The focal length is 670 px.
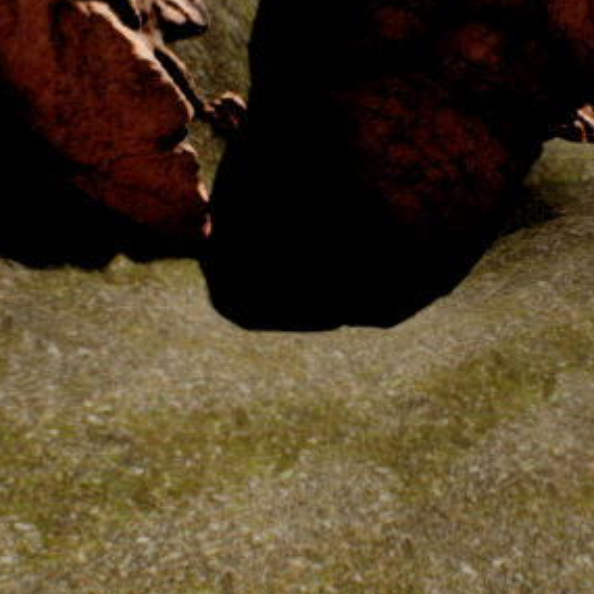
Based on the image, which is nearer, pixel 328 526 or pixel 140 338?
pixel 328 526

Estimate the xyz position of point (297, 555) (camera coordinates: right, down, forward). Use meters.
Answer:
(0.04, 2.13, 5.90)

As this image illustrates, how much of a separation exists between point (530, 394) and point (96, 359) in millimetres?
4701

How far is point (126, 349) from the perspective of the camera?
303 inches

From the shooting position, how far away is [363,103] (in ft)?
38.3

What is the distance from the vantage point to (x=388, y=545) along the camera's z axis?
19.8 feet

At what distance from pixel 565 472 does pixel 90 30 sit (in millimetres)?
7602

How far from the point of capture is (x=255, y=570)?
5.75 meters

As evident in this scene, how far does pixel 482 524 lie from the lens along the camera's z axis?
616 centimetres

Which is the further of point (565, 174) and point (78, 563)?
point (565, 174)

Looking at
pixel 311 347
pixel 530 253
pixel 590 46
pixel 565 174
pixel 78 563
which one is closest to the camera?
pixel 78 563

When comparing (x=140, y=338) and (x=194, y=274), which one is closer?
(x=140, y=338)

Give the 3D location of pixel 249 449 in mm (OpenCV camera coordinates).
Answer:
(-420, 1440, 6795)

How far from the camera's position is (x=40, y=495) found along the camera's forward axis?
20.2 feet

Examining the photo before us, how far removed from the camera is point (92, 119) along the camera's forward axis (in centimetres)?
884

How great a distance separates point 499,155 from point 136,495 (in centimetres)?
784

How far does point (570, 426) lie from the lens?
270 inches

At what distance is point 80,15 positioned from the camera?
852 centimetres

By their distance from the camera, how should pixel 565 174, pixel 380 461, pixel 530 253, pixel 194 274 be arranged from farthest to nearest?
pixel 565 174
pixel 530 253
pixel 194 274
pixel 380 461

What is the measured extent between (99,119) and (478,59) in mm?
6964

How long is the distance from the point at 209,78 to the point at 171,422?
6103 millimetres

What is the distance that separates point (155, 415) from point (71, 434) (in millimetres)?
758

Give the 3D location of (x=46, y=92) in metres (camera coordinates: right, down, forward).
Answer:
(-3.11, -2.61, 8.64)
